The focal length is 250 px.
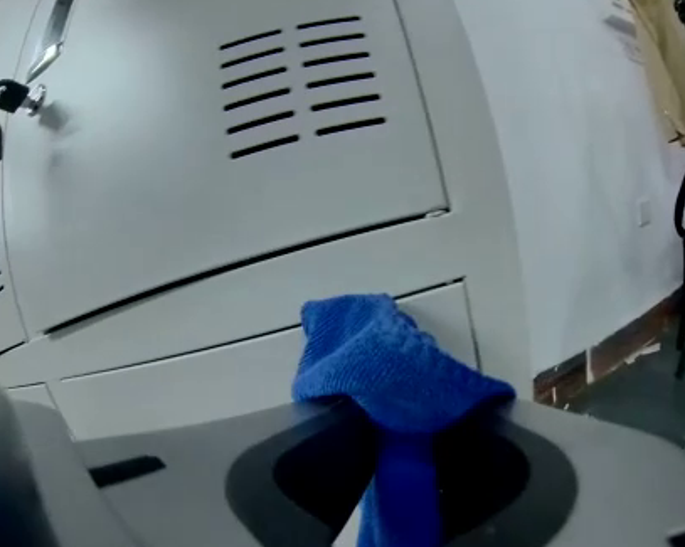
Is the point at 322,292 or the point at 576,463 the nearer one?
the point at 576,463

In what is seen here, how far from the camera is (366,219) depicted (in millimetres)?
103

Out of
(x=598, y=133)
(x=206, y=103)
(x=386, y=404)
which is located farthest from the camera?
(x=598, y=133)

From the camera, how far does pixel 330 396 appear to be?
0.298 ft

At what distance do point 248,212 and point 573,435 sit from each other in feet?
0.446

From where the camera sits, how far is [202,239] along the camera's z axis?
106mm

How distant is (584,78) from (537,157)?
0.412 m

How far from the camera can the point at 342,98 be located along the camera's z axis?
96mm

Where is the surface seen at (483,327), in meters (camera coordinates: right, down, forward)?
(0.066, 0.026, 0.107)

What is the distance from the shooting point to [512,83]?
0.490 m

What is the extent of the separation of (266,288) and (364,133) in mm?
76

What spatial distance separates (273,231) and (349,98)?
0.064 meters

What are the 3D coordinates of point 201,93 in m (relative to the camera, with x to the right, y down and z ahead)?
(-0.067, -0.078, 0.097)

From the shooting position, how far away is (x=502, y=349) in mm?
108

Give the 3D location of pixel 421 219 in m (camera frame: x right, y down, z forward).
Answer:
(0.033, -0.023, 0.102)

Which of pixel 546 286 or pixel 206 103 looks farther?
pixel 546 286

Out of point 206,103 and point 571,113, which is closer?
point 206,103

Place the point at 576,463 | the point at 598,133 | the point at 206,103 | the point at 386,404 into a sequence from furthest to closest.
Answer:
1. the point at 598,133
2. the point at 206,103
3. the point at 386,404
4. the point at 576,463

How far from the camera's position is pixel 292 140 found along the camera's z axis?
99mm

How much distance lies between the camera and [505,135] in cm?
51.1

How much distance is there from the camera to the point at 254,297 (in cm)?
11.1

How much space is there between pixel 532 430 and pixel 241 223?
0.126 meters

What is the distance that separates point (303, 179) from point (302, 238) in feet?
0.078
